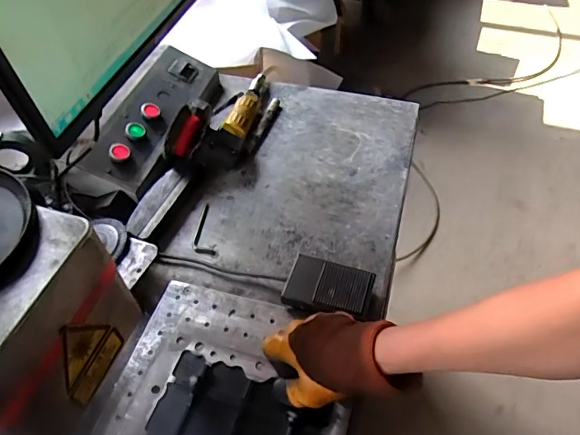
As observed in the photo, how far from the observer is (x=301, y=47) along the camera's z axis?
166.6 cm

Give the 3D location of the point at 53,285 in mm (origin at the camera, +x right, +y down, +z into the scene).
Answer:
(-112, 32, 221)

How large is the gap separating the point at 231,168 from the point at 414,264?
3.126 feet

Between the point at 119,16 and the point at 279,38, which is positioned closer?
the point at 119,16

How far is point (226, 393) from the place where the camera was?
0.48 m

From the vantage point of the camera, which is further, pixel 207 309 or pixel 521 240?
pixel 521 240

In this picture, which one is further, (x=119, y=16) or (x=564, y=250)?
(x=564, y=250)

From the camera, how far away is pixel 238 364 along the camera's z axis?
1.656 ft

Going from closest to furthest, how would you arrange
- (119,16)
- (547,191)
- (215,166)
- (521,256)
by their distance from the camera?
(119,16) → (215,166) → (521,256) → (547,191)

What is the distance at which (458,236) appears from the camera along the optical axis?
155.8 centimetres

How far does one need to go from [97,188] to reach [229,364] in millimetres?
340

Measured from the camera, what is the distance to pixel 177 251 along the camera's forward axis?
2.069 feet

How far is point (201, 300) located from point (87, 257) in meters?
0.35

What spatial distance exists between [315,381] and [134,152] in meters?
0.44

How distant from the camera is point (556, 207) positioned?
5.393 ft

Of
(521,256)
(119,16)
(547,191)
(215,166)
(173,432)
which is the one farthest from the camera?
(547,191)

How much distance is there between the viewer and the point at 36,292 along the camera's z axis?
0.21 metres

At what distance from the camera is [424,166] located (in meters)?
1.77

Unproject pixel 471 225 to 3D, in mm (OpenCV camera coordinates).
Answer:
(621, 27, 1587)

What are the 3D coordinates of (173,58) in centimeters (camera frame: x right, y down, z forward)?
(-20.7, -28.3, 82.2)

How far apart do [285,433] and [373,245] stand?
0.28m

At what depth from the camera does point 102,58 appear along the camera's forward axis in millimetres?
496

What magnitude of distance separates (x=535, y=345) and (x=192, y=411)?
0.33 meters
